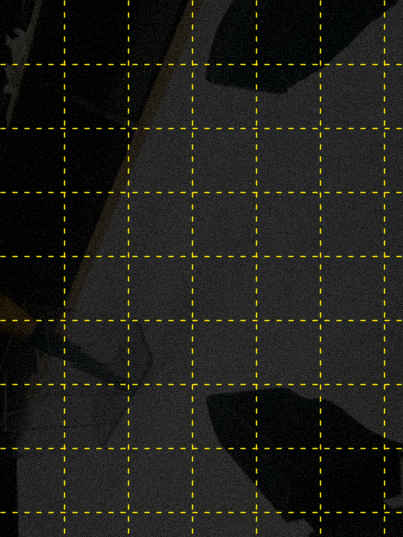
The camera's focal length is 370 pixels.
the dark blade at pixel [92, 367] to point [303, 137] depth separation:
2.7 inches
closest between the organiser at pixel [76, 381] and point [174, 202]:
The organiser at pixel [76, 381]
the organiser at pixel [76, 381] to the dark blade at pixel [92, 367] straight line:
0.6 inches
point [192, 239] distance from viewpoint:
11.6 inches
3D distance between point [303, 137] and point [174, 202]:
5.6 inches
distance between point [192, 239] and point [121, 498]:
9.0 inches
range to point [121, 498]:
11.9 inches
